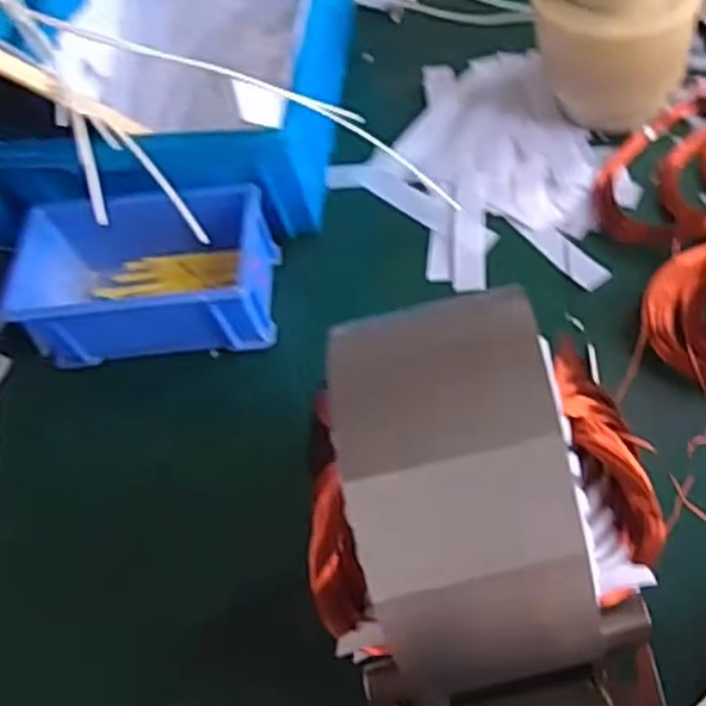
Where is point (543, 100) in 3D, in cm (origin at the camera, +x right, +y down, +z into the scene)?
(15.4, -18.7, 62.1)

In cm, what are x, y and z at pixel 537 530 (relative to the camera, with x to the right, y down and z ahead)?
(6.0, 5.8, 24.0)

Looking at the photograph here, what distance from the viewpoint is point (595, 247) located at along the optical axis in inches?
20.72

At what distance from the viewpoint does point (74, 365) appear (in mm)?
561

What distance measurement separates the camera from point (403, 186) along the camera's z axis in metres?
0.599

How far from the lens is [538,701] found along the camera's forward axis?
0.330 meters

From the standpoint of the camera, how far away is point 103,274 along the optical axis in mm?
619

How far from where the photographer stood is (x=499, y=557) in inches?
9.48

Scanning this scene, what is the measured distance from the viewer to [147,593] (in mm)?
448

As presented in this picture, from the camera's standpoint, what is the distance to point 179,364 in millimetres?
547

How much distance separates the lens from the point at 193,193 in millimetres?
547

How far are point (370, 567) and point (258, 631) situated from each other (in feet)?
0.664

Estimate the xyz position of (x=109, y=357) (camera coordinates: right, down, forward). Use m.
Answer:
(-0.144, 0.012, 0.550)
